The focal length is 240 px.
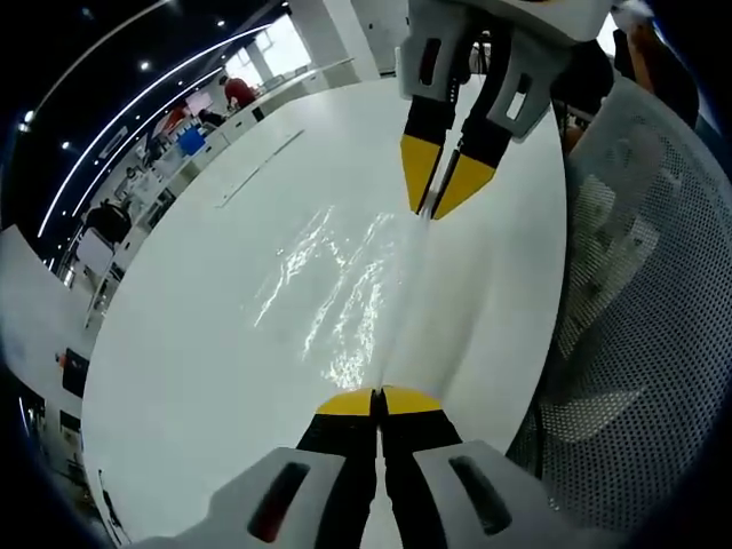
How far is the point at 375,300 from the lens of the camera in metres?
0.205

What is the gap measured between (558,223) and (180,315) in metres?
0.516

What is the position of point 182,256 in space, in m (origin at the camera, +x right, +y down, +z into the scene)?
(-0.401, -0.040, 0.399)

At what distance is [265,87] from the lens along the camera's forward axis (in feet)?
9.808

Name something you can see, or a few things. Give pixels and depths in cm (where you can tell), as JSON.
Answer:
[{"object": "white table", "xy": [195, 378], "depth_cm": 21.9}, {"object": "clear plastic zip bag", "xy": [332, 286]}, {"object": "grey mesh chair", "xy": [641, 344]}]

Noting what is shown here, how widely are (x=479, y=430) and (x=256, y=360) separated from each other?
20.2 cm

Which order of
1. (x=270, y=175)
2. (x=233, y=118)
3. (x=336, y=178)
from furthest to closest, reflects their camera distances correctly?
(x=233, y=118) > (x=270, y=175) > (x=336, y=178)

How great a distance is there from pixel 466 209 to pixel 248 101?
4072 millimetres

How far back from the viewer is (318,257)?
255 mm

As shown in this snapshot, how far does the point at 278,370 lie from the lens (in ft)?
0.642

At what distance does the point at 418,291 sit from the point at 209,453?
0.907 ft

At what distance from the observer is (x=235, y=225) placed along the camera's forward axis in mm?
366

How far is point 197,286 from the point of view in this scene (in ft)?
1.026

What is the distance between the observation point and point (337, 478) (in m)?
0.047

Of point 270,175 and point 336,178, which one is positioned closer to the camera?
point 336,178

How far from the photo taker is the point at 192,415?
0.190 m

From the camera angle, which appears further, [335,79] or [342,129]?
[335,79]

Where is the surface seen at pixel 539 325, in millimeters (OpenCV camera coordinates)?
(127, 38, 149)
